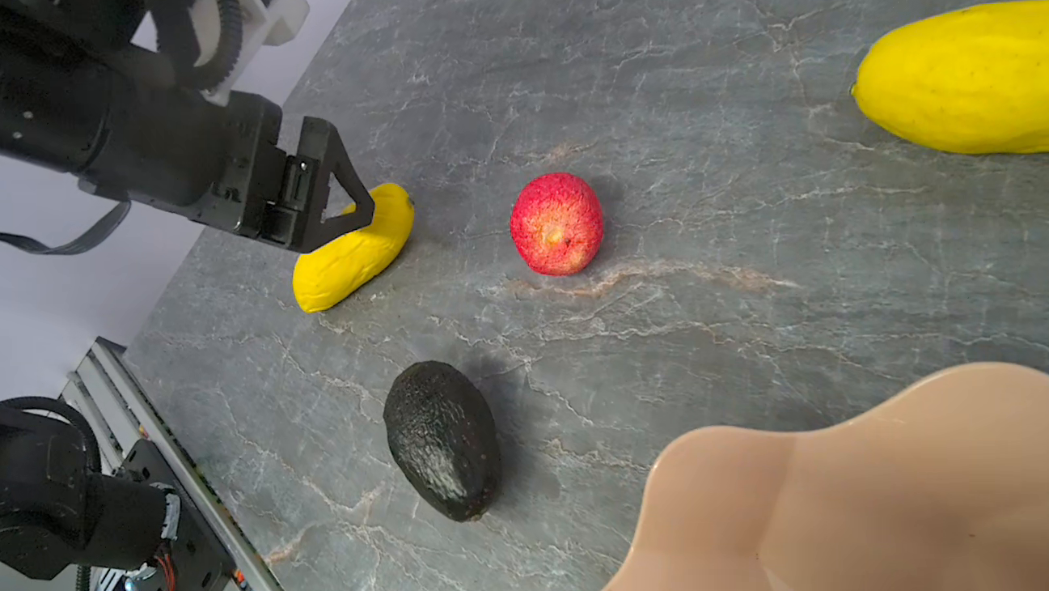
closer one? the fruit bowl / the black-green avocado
the fruit bowl
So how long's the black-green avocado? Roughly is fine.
0.08 meters
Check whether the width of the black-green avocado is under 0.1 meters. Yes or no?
yes
